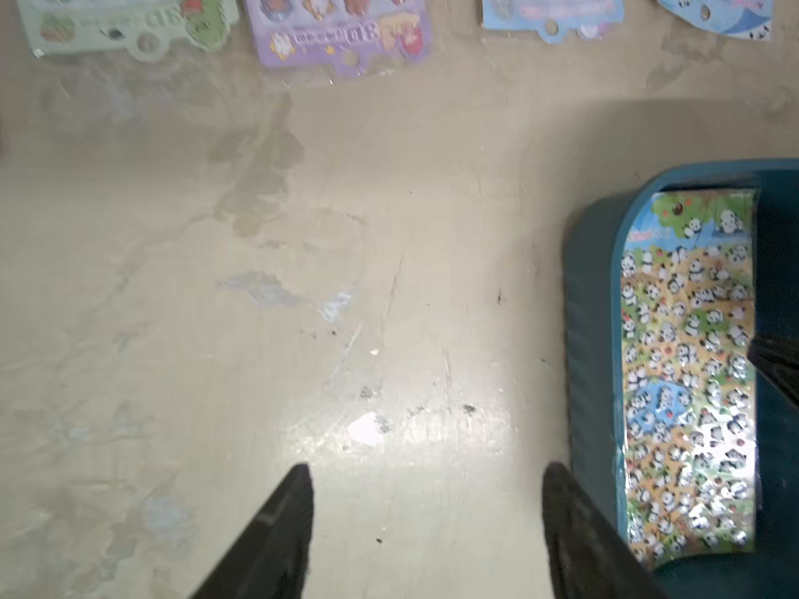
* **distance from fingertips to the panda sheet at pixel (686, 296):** 24.5cm.
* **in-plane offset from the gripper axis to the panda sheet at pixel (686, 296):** Right 16.7cm / down 6.5cm.
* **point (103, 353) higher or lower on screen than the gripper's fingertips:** Higher.
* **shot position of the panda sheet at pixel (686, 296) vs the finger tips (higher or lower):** Higher.
